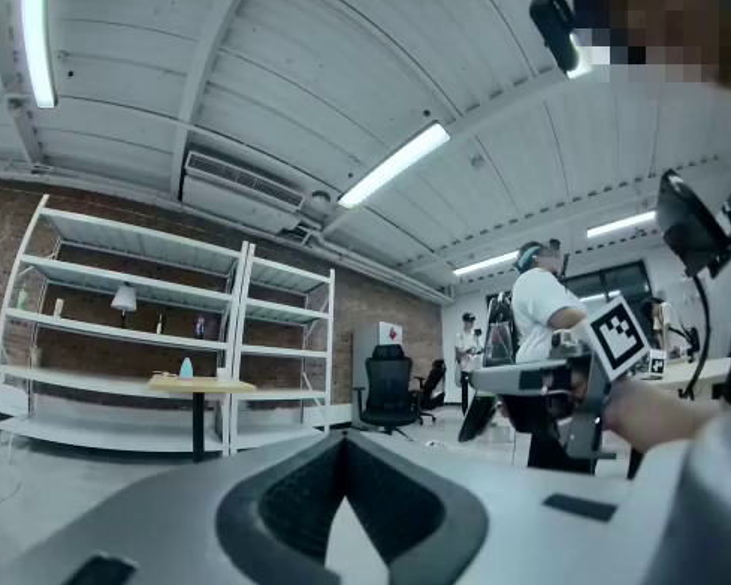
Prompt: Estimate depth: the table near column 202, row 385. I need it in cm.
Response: 97 centimeters.

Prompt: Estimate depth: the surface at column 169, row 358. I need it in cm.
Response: 170 centimeters.

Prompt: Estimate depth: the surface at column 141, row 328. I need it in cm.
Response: 159 centimeters.

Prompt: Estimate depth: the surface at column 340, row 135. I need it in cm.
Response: 193 centimeters.

